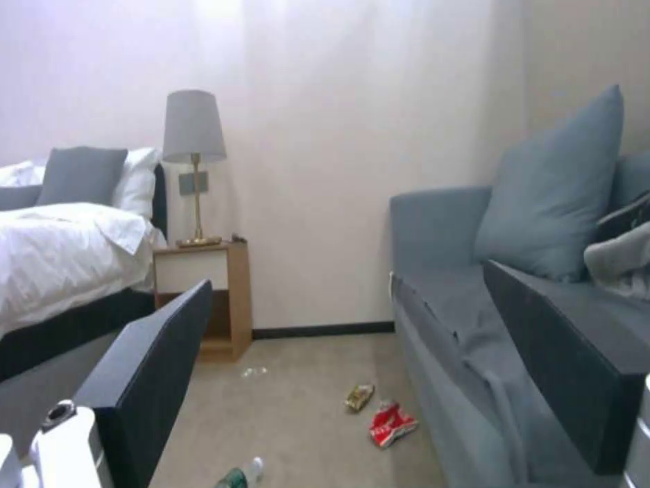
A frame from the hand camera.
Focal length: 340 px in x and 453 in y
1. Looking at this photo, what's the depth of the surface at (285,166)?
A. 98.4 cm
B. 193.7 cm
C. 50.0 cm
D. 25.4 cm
B. 193.7 cm
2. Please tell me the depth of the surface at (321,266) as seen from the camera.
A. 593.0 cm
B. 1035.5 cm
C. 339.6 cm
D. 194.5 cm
D. 194.5 cm
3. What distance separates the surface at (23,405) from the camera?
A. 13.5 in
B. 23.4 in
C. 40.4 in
C. 40.4 in
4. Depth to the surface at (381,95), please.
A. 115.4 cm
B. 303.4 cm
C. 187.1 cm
C. 187.1 cm
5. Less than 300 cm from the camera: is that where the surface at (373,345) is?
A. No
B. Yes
B. Yes
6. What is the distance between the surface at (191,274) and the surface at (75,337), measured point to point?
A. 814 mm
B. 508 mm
B. 508 mm
